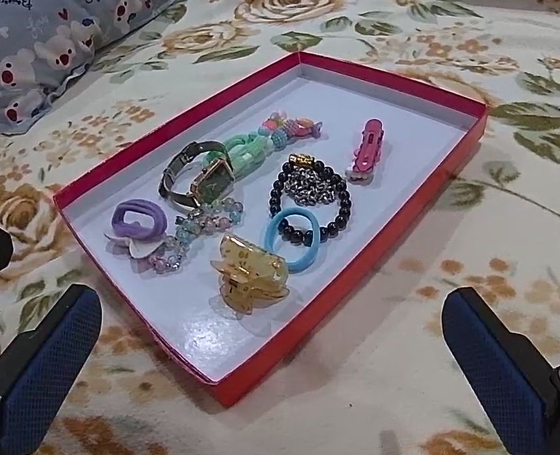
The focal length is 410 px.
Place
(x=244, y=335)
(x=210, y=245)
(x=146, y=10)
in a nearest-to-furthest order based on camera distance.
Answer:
(x=244, y=335) → (x=210, y=245) → (x=146, y=10)

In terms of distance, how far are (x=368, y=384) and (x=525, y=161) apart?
22.4 cm

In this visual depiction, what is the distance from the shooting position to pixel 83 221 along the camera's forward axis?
302mm

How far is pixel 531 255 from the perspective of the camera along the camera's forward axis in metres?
0.219

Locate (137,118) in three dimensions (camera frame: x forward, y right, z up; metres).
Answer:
(0.444, -0.166, 0.124)

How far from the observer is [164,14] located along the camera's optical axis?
0.682 metres

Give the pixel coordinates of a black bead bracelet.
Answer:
(327, 192)

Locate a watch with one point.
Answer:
(193, 175)

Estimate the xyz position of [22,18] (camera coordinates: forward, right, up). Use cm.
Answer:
(46.5, -38.7, 29.9)

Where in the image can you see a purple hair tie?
[136,216]

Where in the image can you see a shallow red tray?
(367,243)

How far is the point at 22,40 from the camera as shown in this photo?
47.2 centimetres

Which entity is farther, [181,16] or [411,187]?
[181,16]

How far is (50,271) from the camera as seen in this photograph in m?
0.315

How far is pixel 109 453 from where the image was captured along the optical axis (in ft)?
0.551

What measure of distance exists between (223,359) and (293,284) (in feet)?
0.194

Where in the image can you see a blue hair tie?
[292,238]

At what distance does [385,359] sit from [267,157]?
0.191m

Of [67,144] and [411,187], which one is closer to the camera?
[411,187]

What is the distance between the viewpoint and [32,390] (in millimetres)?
74

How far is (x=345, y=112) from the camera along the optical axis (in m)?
0.356

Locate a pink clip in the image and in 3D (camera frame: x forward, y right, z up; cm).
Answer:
(366, 146), at (30.1, 6.6, 6.0)

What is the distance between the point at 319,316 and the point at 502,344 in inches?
4.93
